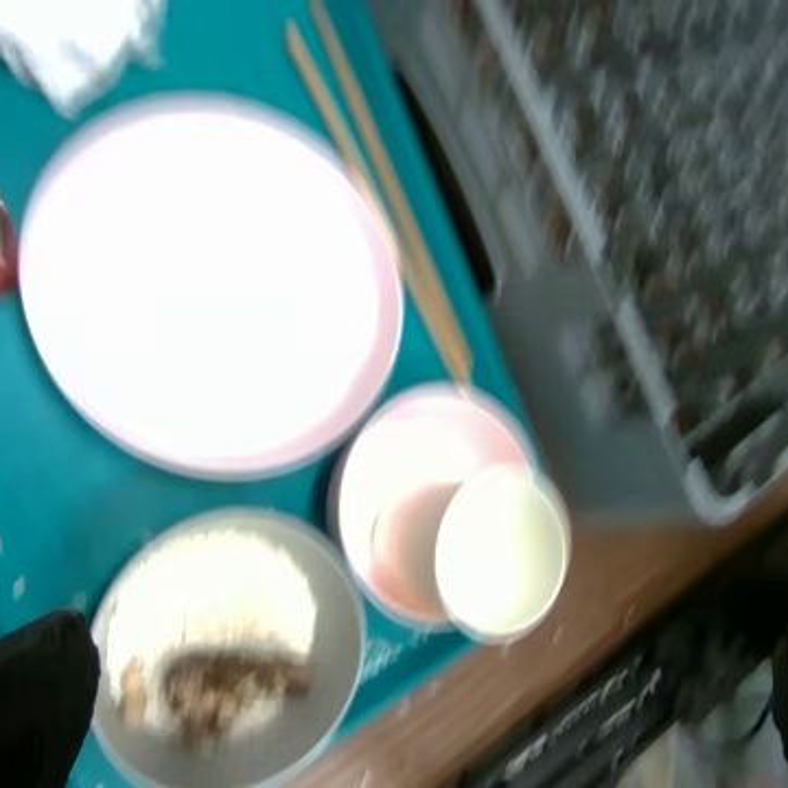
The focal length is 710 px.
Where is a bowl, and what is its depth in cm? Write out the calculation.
Pixel: (443, 434)
Edge pixels: (370, 596), (472, 390)
Apparent size = sqrt((472 - 370)^2 + (596 - 390)^2) = 230 px
Real size ≈ 11.8 cm
Distance from the camera = focal length * real size / apparent size = 710 * 11.8 / 230 = 36.4 cm
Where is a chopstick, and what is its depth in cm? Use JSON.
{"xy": [419, 270], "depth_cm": 42.5}
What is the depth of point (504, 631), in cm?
33.1
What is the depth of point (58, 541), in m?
0.316
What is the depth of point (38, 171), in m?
0.330
